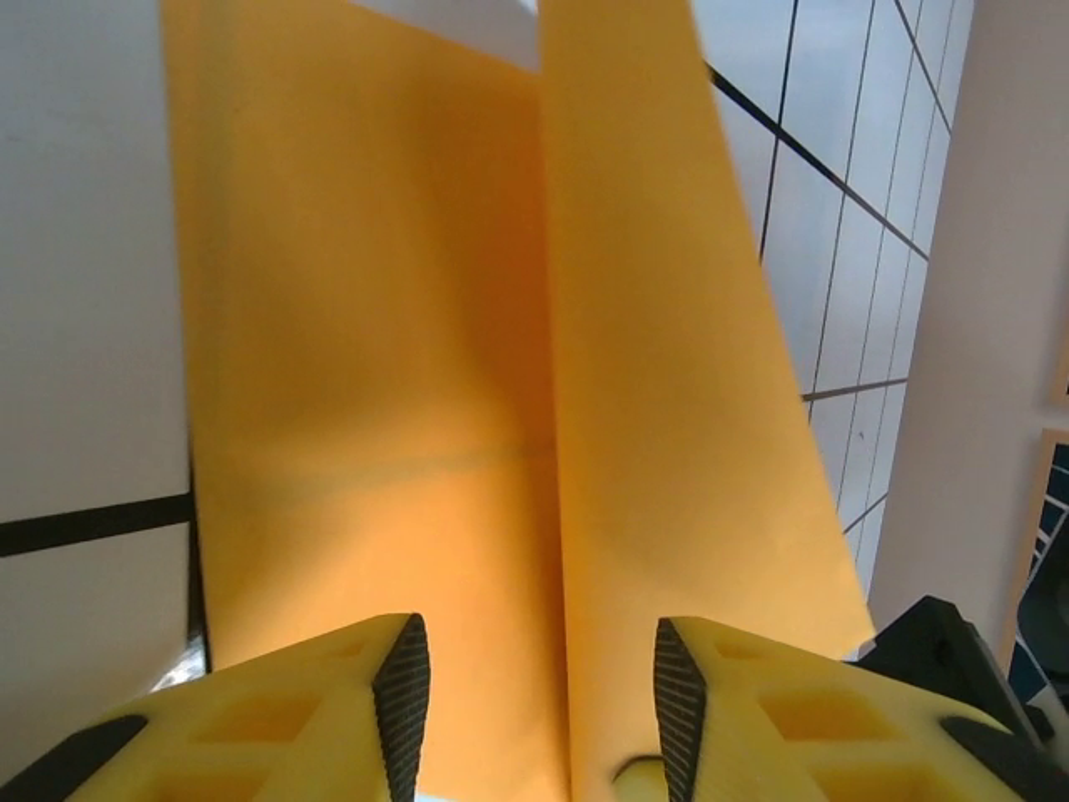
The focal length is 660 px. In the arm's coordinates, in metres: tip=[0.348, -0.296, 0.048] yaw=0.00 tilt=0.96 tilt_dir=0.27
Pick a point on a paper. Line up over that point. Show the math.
Paper: pixel (369, 335)
Where the gripper would land: (370, 571)
Offset right in the picture ≈ 0.003 m
Offset up in the picture ≈ 0.041 m
Picture right, in the arm's axes = (cos(yaw), sin(yaw)) = (cos(0.00), sin(0.00)) = (1.000, 0.000)
Picture up, in the arm's axes = (-sin(yaw), cos(yaw)) = (0.000, 1.000)
Move = offset right × picture right + offset up × picture up = 0.003 × (1.000, 0.000) + 0.041 × (0.000, 1.000) = (0.003, 0.041) m
Target = tip + move = (0.348, -0.296) + (0.003, 0.041) = (0.351, -0.255) m
Length of the move = √(0.003² + 0.041²) = 0.041 m
Lined up before the move (within 0.02 m)? 0.041 ≥ 0.02, so no
